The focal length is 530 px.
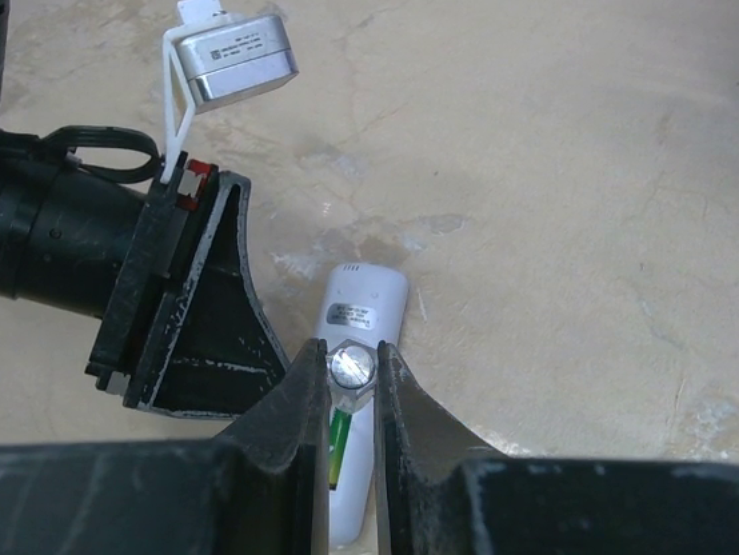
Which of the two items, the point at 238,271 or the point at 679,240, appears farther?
the point at 679,240

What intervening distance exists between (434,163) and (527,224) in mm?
71

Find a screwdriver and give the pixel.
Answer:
(352, 366)

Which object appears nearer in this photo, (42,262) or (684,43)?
(42,262)

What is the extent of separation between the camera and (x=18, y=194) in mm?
180

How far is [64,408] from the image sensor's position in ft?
0.988

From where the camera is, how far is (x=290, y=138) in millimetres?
361

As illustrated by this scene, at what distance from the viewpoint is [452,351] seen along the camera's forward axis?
275 millimetres

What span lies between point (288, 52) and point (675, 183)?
22.5 centimetres

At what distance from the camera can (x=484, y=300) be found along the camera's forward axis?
284mm

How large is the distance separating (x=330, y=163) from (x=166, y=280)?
17.8 cm

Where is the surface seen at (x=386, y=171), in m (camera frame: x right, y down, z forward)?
(0.010, -0.067, 0.334)

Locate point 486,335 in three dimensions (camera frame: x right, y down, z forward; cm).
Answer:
(6.1, 3.0, 27.6)

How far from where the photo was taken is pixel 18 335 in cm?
33.0

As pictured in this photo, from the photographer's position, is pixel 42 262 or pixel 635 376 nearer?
pixel 42 262

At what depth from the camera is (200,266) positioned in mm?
196

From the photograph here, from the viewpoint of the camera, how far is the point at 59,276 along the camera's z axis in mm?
187

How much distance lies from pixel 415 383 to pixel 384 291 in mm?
164
